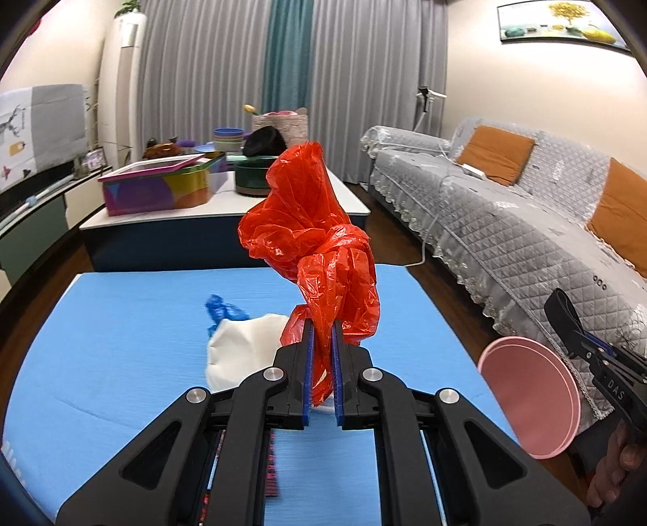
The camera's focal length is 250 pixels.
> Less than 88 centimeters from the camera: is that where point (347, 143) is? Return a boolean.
false
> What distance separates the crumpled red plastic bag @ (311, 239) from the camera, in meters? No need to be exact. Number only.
0.13
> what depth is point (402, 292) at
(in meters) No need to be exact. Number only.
0.40
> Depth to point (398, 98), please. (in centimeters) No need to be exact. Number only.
191
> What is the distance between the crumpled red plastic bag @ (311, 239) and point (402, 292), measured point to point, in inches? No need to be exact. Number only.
12
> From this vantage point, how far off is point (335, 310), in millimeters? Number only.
115
